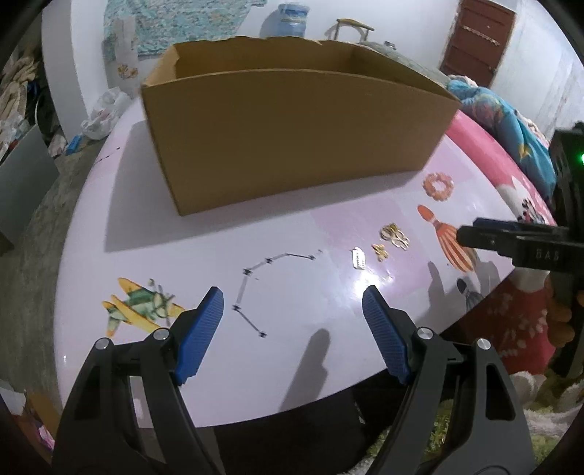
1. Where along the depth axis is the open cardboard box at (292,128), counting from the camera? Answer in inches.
Around 5.5 in.
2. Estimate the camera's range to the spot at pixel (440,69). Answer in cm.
Around 187.2 cm.
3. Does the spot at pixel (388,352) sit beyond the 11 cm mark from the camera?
No.
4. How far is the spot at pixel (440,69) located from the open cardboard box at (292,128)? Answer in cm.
Around 332.4 cm.
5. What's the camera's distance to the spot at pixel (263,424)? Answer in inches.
Around 3.9 in.
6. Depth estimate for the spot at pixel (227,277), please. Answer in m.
Around 0.147 m.
